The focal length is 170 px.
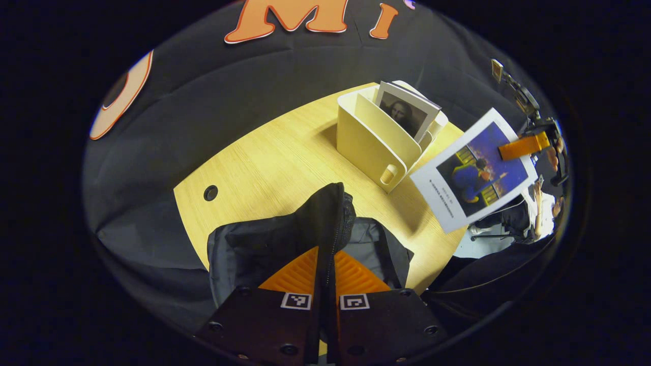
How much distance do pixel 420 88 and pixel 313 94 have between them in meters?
0.682

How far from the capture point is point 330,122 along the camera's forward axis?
0.569 metres

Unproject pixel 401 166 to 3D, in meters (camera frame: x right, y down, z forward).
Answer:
(0.168, -0.047, 0.326)

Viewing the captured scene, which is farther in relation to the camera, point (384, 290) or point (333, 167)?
point (333, 167)

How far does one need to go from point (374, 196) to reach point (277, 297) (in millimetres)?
411

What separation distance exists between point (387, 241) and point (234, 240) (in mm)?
347

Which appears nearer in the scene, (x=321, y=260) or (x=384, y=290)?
(x=384, y=290)

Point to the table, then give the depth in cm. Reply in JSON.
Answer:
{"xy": [274, 157], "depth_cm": 49.6}

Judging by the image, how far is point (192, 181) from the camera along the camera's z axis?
0.451 m

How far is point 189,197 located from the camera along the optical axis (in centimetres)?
42.5

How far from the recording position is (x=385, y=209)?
0.420 meters

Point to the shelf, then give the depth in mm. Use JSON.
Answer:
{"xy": [376, 137], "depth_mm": 324}

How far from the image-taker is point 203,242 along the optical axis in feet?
1.180

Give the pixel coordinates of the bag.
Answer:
(285, 239)

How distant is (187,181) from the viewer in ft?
1.478

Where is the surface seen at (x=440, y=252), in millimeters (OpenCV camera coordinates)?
(347, 225, 354)

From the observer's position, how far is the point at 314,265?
0.344 feet

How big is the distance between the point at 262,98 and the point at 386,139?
1.332 feet

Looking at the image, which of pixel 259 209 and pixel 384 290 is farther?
pixel 259 209

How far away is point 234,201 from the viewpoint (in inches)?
16.74
